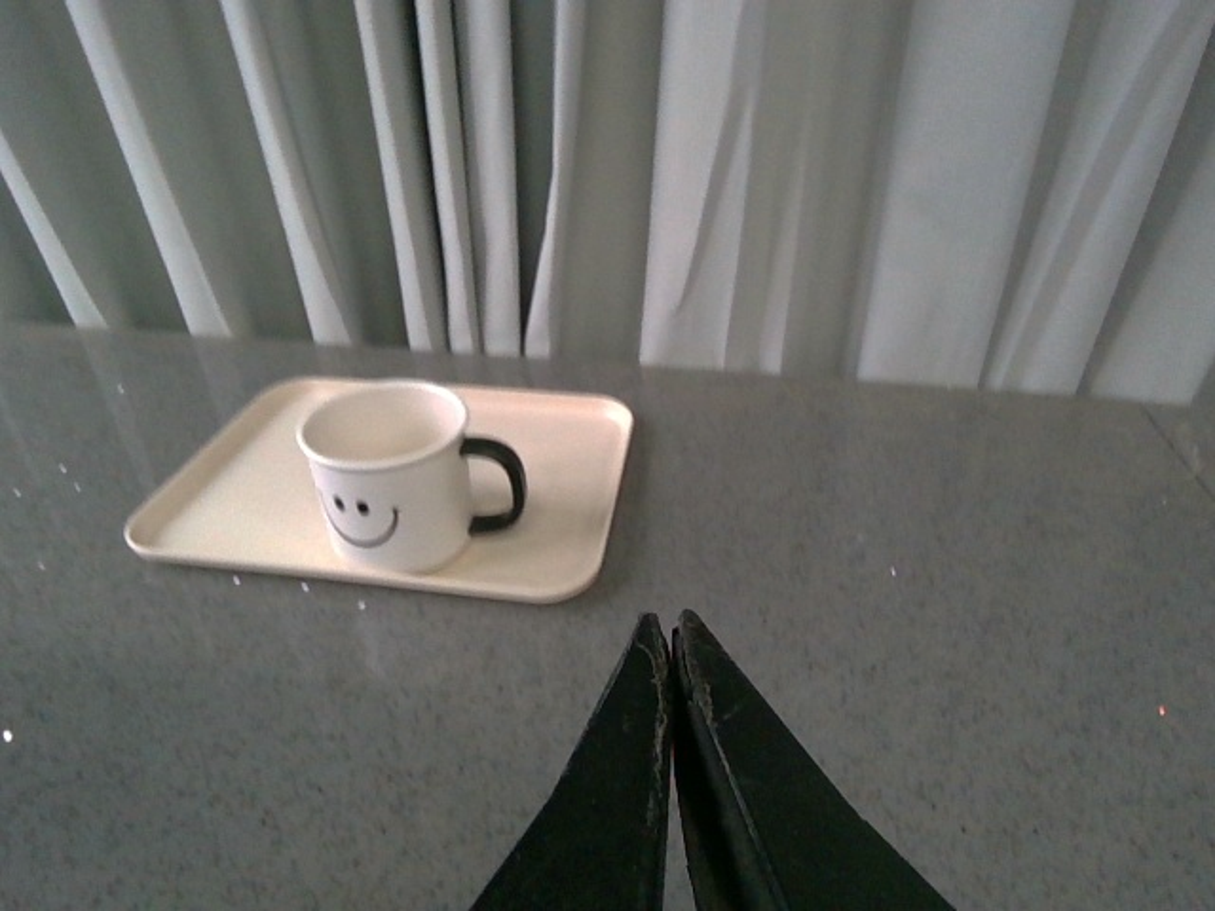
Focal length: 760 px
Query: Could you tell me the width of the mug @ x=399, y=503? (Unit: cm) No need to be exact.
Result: 11 centimeters.
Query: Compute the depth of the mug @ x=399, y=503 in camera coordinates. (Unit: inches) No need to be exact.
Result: 16 inches.
